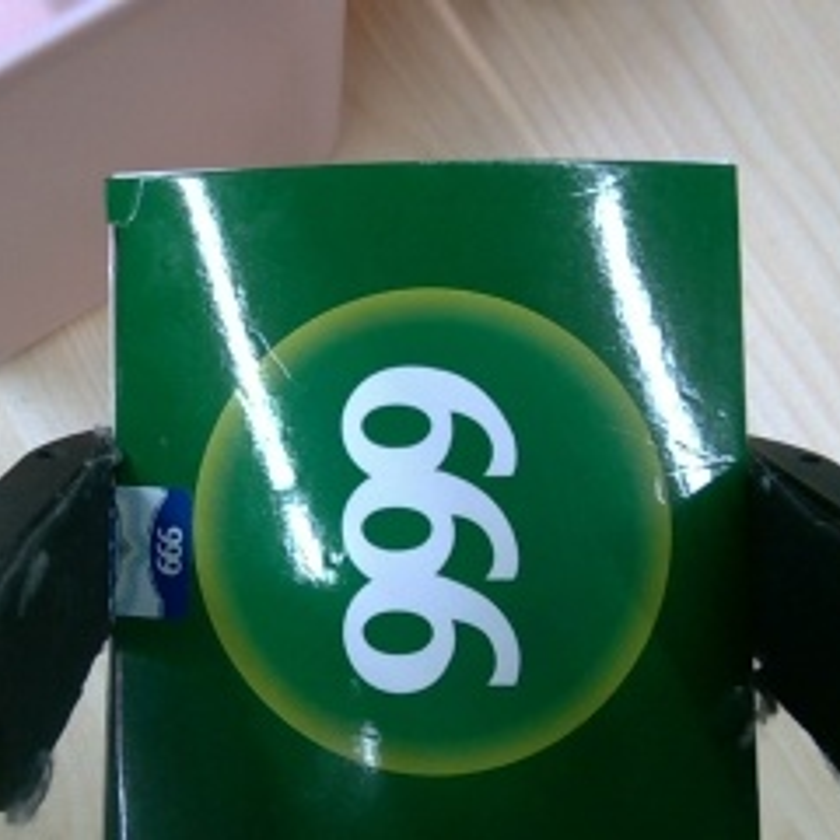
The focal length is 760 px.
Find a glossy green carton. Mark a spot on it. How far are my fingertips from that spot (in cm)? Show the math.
Where the fingertips would meet: at (404, 477), depth ≈ 11.2 cm
Glossy green carton: at (432, 341), depth ≈ 8.4 cm
Forward = object depth − fingertip depth = 8.4 − 11.2 = -2.8 cm
Right of the fingertips ≈ 0.1 cm
Down from the fingertips ≈ -1.7 cm
Straight-line distance = √(forward² + right² + down²) = √((-2.8)² + 0.1² + (-1.7)²) = 3.3 cm
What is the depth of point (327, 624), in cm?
8.4
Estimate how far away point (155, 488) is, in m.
0.086
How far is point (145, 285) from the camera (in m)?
0.087
